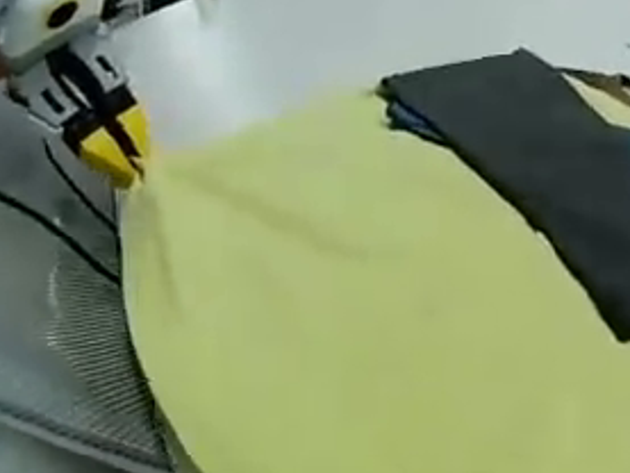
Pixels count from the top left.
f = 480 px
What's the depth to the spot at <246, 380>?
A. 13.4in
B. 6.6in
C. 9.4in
B. 6.6in
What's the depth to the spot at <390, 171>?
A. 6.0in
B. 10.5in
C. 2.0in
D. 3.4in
B. 10.5in
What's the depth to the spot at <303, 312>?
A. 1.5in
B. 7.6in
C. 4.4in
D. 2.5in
B. 7.6in
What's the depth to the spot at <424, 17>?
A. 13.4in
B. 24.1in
B. 24.1in
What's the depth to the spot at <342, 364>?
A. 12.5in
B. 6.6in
B. 6.6in
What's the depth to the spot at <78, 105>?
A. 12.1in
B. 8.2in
A. 12.1in
